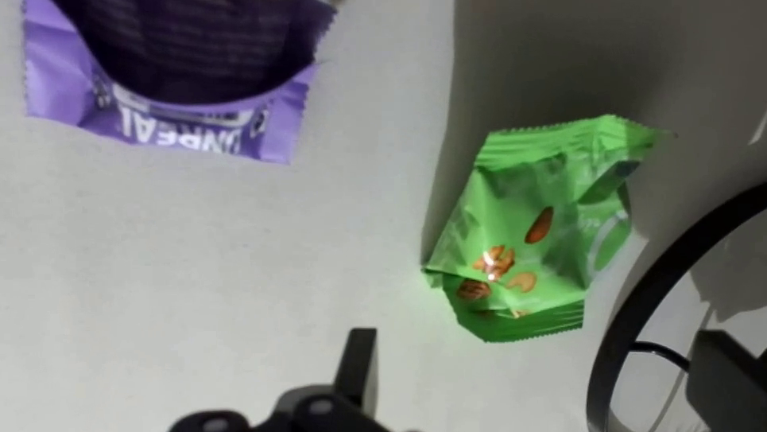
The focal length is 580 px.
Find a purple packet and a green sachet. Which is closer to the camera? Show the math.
Purple packet: pixel (181, 74), depth: about 13.5 cm
Green sachet: pixel (537, 227), depth: about 18.5 cm
Comparison: 13.5 < 18.5
Closer: purple packet
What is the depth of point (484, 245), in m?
0.178
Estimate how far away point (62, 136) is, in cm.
15.0
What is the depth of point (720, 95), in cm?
23.0
